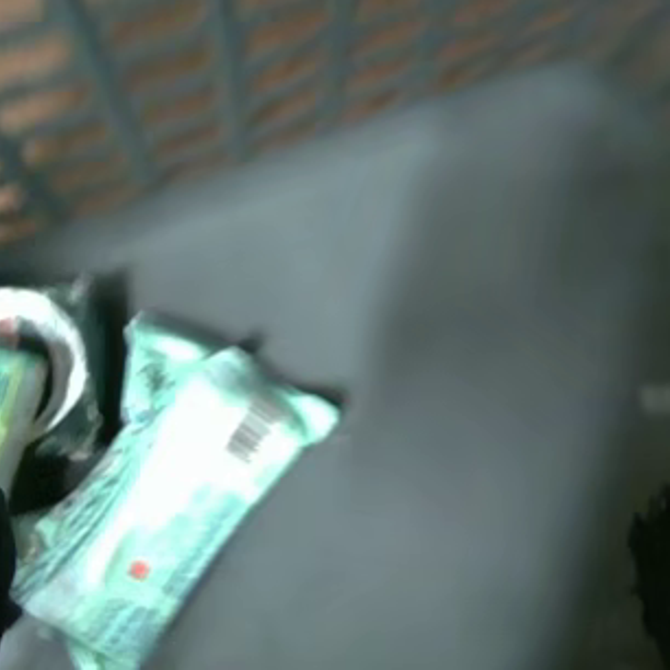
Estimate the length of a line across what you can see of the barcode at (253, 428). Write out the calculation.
True span: about 2.2 cm
Endpoints: (237, 456), (268, 403)
Span in the image = sqrt((268 - 237)^2 + (456 - 403)^2) = 61 px
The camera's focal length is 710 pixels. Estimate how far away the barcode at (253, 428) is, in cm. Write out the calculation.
Distance from the camera = focal length * true span / span in the image = 710 * 2.2 / 61 = 25.6 cm
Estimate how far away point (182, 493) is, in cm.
25.4
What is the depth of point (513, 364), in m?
0.288
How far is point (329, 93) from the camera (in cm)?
25.6
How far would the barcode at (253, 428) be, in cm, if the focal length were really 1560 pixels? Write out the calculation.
Distance from the camera = focal length * true span / span in the image = 1560 * 2.2 / 61 = 56.3 cm
